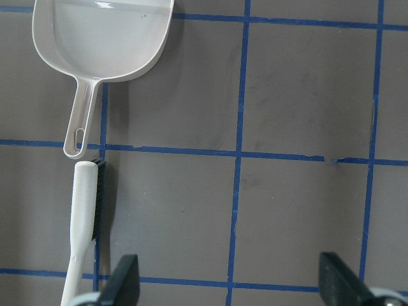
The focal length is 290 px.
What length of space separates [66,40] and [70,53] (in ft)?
0.086

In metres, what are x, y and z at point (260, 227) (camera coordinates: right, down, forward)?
(0.096, 0.139, 0.532)

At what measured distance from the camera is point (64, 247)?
53.7 cm

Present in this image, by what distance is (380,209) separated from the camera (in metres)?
0.529

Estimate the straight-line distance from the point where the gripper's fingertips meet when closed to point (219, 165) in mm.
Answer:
371

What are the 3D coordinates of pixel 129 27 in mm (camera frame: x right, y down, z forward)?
(-138, -219, 520)

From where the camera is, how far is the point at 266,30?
51.9 centimetres

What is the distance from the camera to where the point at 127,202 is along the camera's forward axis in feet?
1.749

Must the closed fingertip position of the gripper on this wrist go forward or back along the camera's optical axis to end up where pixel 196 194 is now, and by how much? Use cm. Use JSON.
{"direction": "forward", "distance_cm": 37.2}

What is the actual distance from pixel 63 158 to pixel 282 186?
0.398m

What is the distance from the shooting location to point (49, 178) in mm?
533

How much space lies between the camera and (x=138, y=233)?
53.5 cm

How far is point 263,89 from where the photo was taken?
52.3 cm

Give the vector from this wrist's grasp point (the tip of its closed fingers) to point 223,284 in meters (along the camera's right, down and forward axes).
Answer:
(0.019, 0.184, 0.377)

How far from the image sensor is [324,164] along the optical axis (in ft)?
1.729

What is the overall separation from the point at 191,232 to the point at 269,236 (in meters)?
0.141

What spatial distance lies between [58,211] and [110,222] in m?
0.097

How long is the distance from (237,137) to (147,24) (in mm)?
255

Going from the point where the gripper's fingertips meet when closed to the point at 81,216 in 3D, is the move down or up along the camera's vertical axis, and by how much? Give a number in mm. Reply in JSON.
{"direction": "down", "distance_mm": 47}

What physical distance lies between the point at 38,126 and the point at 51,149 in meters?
0.046

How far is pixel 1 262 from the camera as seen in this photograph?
0.540 meters

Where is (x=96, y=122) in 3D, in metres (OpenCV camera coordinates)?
(-0.199, -0.051, 0.528)
